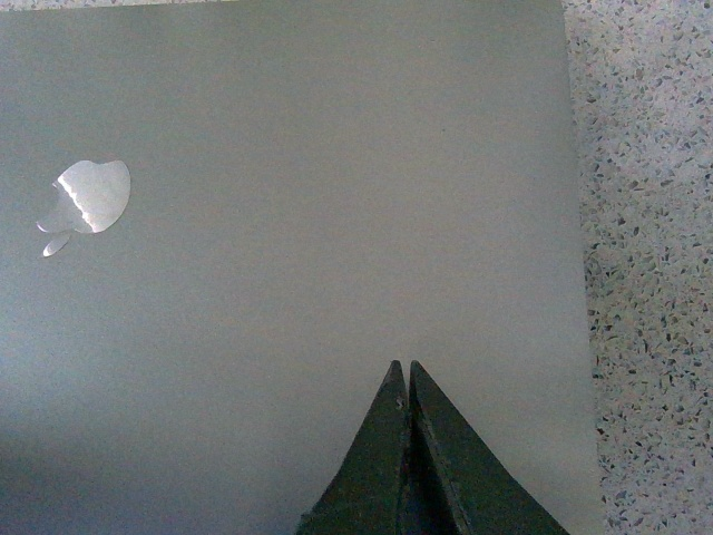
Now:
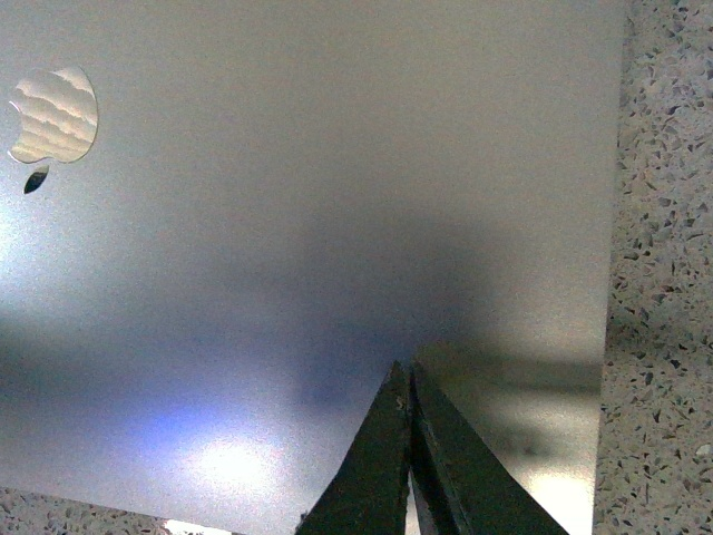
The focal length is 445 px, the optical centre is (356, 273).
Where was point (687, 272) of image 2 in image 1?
[608, 363]
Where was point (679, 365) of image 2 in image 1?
[603, 432]
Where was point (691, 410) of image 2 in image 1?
[613, 466]
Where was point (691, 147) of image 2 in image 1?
[609, 272]
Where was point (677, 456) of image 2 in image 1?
[604, 501]
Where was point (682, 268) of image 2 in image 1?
[605, 360]
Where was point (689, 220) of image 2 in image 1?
[609, 325]
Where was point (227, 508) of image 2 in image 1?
out of view
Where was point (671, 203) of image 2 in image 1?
[596, 312]
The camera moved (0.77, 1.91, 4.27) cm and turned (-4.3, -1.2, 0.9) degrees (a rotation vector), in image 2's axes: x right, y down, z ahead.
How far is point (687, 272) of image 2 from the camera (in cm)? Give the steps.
Match in image 1: (608, 363)
Lens distortion: small
Without the rotation = (608, 363) rotated by (4.3, 1.2, -0.9) degrees = (618, 326)
Parallax in x = 618 - 687 = -69 px
Pixels from centre = 618 - 356 = 262 px
Depth = (focal length · move right - pixels from centre · move ahead) / parallax = (445 · 0.77 - 262 · 4.27) / (-69) = (342.65 - 1118.74) / (-69) = -776.09 / (-69) = 11.2 cm
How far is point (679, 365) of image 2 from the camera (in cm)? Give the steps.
Match in image 1: (603, 432)
Lens distortion: small
Without the rotation = (603, 432) rotated by (4.3, 1.2, -0.9) degrees = (612, 393)
Parallax in x = 612 - 679 = -67 px
Pixels from centre = 612 - 356 = 256 px
Depth = (focal length · move right - pixels from centre · move ahead) / parallax = (445 · 0.77 - 256 · 4.27) / (-67) = (342.65 - 1093.12) / (-67) = -750.47 / (-67) = 11.2 cm
